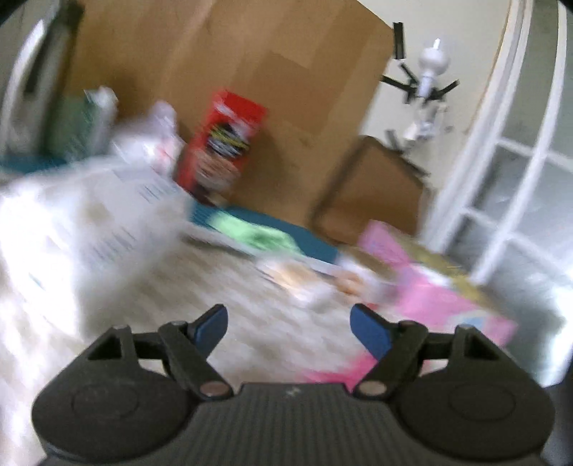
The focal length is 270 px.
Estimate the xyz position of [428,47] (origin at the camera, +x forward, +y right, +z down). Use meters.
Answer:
(0.438, 0.322, -0.465)

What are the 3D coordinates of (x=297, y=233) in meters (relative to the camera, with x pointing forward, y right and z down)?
(0.535, 0.008, -0.019)

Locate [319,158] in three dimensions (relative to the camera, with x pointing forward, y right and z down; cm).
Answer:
(57.1, 5.9, -18.9)

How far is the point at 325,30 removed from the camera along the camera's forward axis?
16.43 inches

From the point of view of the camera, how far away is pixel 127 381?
0.174ft

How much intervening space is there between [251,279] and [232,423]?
233 mm

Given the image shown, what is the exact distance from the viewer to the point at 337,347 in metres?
0.235

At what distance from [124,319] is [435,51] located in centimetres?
70.6

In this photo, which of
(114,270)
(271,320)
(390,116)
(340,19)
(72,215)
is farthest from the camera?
(390,116)

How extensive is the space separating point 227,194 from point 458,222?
73.1cm

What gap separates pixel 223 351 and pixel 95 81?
0.512 meters

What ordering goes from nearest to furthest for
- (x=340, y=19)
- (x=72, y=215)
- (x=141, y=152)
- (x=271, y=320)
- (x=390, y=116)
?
(x=72, y=215)
(x=271, y=320)
(x=141, y=152)
(x=340, y=19)
(x=390, y=116)

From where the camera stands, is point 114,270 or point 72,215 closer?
point 72,215

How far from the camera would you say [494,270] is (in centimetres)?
58.4

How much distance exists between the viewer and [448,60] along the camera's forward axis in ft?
1.398

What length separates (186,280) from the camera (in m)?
0.224

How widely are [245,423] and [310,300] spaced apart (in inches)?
8.81

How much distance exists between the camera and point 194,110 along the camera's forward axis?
0.426 metres

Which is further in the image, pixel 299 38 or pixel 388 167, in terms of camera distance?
pixel 388 167

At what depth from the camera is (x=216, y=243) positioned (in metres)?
0.311

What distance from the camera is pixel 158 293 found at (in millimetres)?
190

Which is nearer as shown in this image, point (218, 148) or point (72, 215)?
point (72, 215)

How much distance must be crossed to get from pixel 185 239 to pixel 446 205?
805 mm
